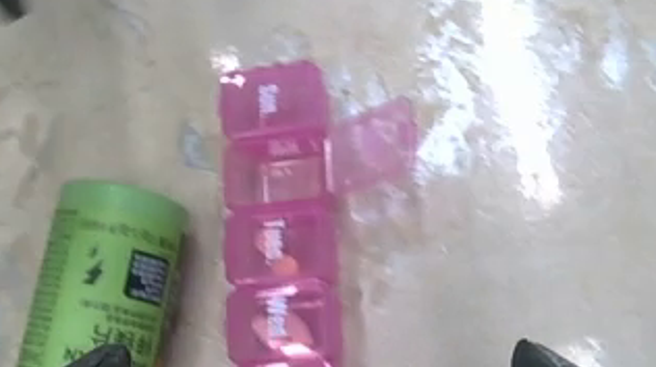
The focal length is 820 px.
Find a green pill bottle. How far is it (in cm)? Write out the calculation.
Location: (108, 280)
Edges: (29, 311), (162, 344)
Span in the image = √((162 − 29)² + (344 − 311)²) = 137 px
True span ≈ 4.8 cm
Distance = focal length × true span / span in the image = 820 × 4.8 / 137 = 28.7 cm
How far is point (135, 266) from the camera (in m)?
0.286
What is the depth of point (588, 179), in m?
0.299
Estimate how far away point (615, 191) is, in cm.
29.6
